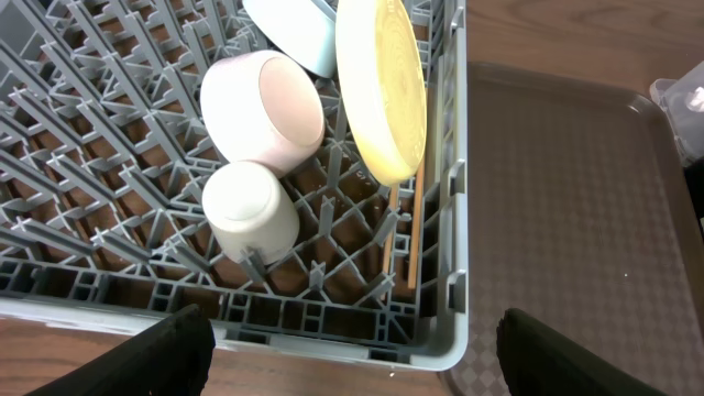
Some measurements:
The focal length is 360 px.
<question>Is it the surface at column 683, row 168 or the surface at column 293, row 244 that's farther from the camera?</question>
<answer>In this photo, of the surface at column 683, row 168 and the surface at column 293, row 244, the more distant one is the surface at column 683, row 168.</answer>
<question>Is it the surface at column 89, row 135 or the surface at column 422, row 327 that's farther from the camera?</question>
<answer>In this photo, of the surface at column 89, row 135 and the surface at column 422, row 327, the more distant one is the surface at column 89, row 135.</answer>
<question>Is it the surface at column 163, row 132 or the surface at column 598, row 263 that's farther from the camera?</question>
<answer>In this photo, of the surface at column 163, row 132 and the surface at column 598, row 263, the more distant one is the surface at column 598, row 263.</answer>
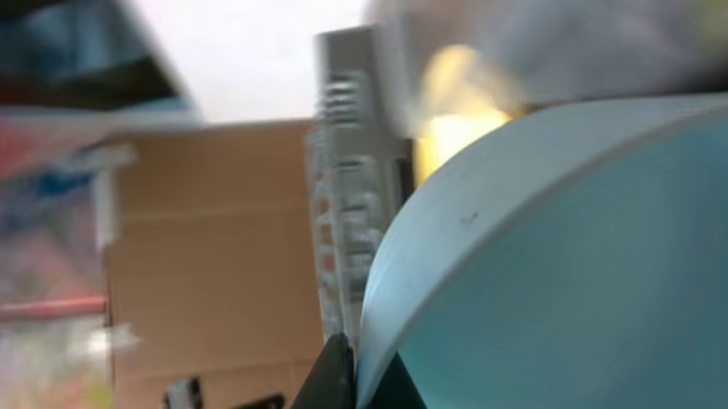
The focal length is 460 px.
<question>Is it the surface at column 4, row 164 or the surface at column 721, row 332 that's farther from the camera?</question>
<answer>In this photo, of the surface at column 4, row 164 and the surface at column 721, row 332, the more distant one is the surface at column 4, row 164.</answer>
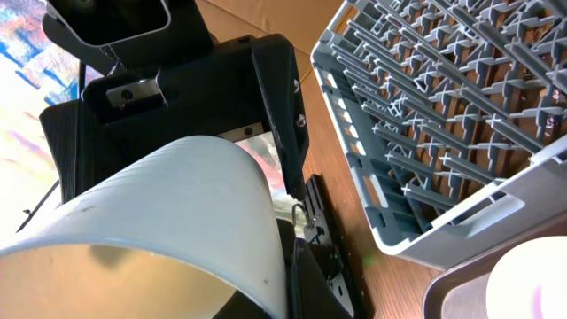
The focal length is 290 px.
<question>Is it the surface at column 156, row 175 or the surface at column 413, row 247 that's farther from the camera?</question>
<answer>In this photo, of the surface at column 156, row 175 and the surface at column 413, row 247, the more distant one is the surface at column 413, row 247.</answer>
